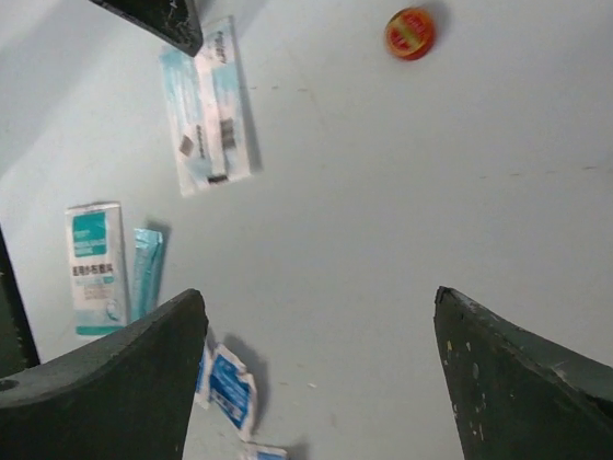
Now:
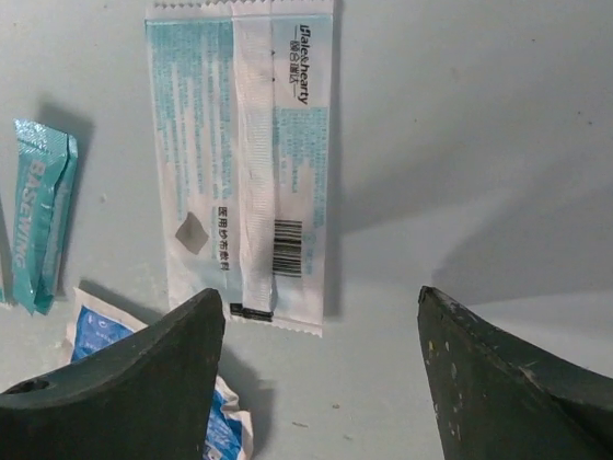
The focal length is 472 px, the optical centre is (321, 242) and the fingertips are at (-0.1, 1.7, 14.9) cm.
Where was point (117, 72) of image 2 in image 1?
[181, 200]
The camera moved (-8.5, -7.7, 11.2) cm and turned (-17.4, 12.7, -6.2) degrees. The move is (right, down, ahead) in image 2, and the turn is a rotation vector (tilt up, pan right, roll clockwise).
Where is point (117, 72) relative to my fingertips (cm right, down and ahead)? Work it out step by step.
In image 1: (181, 200)
Lens distortion: small
Without the rotation = (181, 200) rotated by (17.4, -12.7, 6.2) degrees = (53, 8)
Disparity in x = 53 - 117 = -64 px
Pixels from centre = 53 - 321 = -268 px
Depth = (focal length * move right - pixels from centre * move ahead) / disparity = (472 * (-8.5) - (-268) * 11.2) / (-64) = (-4012 - (-3001.6)) / (-64) = -1010.4 / (-64) = 15.8 cm
Right of the camera = (x - centre x) * depth / focal length = (117 - 321) * 15.8 / 472 = -6.8 cm
Down from the camera = (y - centre y) * depth / focal length = (72 - 242) * 15.8 / 472 = -5.7 cm
Offset = (right, down, depth) - fingertips = (-6.8, -5.7, 15.8) - (-0.1, 1.7, 14.9) = (-6.7, -7.4, 0.9) cm
Would the fingertips close on that exact spot? no
